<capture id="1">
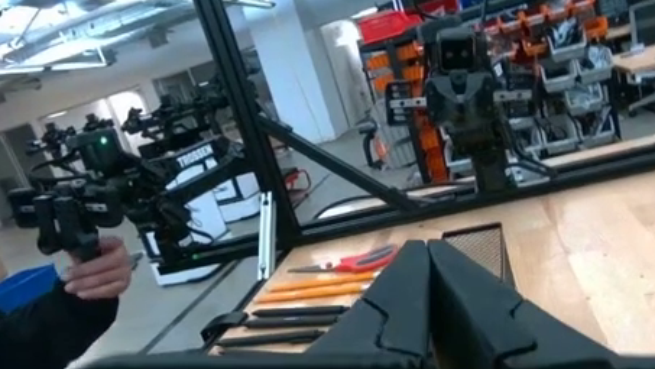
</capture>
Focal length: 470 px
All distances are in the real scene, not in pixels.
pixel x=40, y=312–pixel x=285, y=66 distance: 463 cm
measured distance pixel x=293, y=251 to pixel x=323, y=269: 14 cm
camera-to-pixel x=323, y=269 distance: 67 cm
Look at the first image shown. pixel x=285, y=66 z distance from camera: 512 cm
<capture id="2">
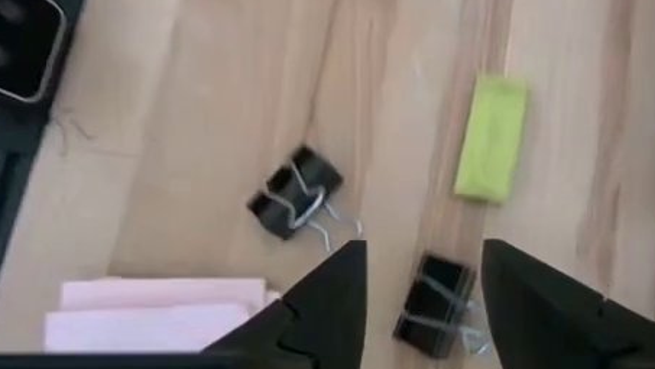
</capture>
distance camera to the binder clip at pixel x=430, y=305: 16 cm
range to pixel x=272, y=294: 17 cm
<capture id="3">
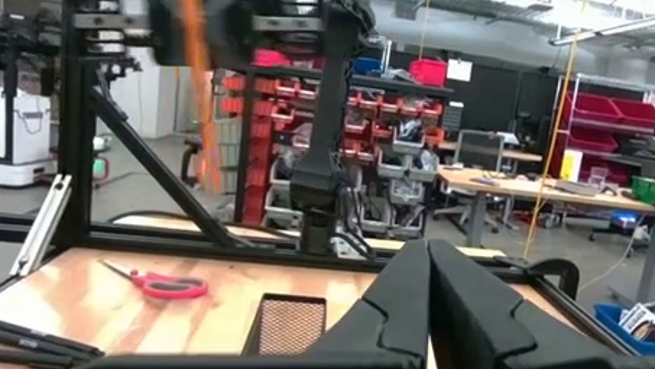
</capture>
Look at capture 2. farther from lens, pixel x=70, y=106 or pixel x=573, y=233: pixel x=70, y=106
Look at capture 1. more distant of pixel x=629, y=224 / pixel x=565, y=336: pixel x=629, y=224
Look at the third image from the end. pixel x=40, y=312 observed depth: 72 cm
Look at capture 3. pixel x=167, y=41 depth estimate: 32 cm
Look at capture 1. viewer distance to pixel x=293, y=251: 80 cm
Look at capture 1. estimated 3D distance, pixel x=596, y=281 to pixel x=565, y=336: 44 cm
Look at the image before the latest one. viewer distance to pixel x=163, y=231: 19 cm
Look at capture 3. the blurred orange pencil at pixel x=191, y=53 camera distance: 32 cm
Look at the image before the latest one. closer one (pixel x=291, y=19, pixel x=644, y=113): pixel x=644, y=113
